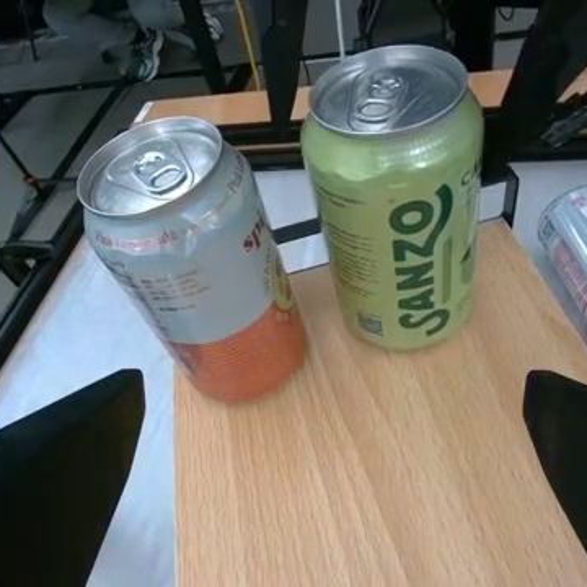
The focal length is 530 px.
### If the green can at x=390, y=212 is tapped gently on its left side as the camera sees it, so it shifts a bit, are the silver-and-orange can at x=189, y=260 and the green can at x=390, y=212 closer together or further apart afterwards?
further apart

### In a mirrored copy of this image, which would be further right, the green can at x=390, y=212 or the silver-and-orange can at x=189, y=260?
the silver-and-orange can

